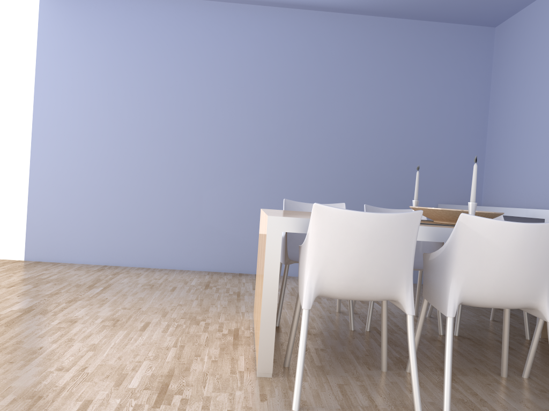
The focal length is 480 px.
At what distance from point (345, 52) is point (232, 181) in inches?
68.5

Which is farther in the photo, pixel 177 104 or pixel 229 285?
pixel 177 104

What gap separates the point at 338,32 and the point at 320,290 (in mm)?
3592

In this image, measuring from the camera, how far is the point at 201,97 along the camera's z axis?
4736 millimetres

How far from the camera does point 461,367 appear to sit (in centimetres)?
241

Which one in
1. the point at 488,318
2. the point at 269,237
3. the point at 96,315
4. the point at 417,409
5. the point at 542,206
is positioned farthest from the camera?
the point at 542,206

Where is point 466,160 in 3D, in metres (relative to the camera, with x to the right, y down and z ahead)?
(1.99, -0.47, 4.91)

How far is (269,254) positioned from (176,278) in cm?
243

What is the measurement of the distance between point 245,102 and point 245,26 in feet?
2.48

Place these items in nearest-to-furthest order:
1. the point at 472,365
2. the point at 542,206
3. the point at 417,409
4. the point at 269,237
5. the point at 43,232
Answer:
the point at 417,409
the point at 269,237
the point at 472,365
the point at 542,206
the point at 43,232

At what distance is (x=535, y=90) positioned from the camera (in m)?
4.12

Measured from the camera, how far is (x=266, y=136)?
15.7 ft

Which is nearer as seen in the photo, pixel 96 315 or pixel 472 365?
pixel 472 365

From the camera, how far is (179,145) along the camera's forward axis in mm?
4737

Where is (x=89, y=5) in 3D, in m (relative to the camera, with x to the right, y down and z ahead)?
(-1.81, -1.96, 4.65)

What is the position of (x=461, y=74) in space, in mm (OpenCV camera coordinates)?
(1927, -1353, 4889)

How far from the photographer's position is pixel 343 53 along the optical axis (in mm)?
4812

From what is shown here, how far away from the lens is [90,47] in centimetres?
466

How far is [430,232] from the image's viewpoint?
2.14 metres

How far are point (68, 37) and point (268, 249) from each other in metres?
3.72

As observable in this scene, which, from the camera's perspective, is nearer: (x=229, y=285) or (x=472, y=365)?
(x=472, y=365)

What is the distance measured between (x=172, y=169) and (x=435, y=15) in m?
3.02

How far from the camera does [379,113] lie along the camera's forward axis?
191 inches
